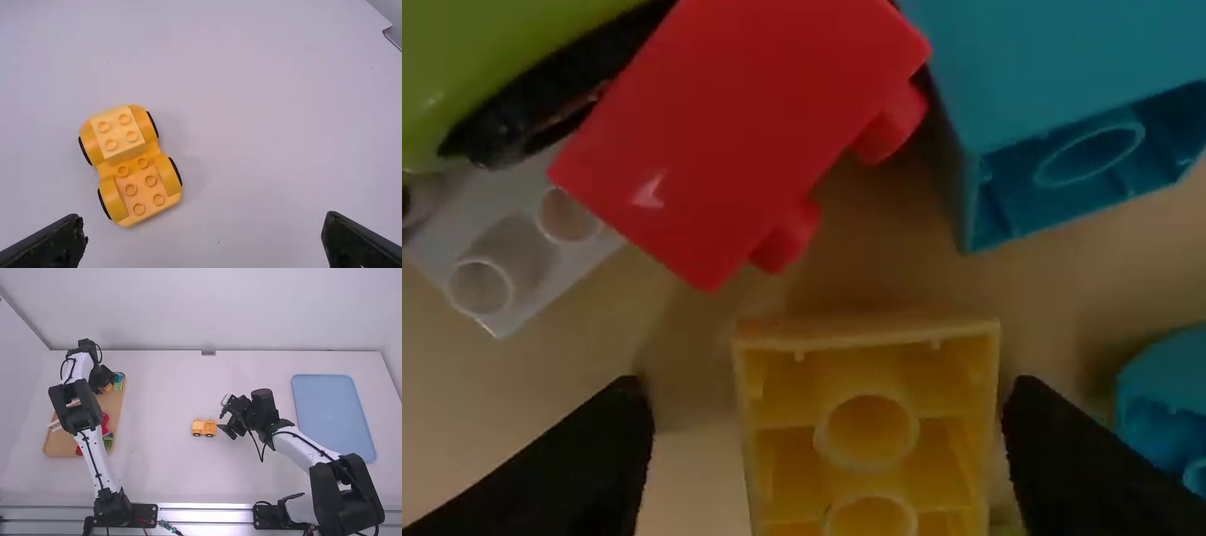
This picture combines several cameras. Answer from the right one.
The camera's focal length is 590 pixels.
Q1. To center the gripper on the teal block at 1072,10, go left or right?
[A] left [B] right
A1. [B] right

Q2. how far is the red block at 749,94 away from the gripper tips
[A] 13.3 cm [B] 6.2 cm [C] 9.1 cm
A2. [B] 6.2 cm

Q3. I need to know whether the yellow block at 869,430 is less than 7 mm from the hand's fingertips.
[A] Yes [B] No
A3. [B] No

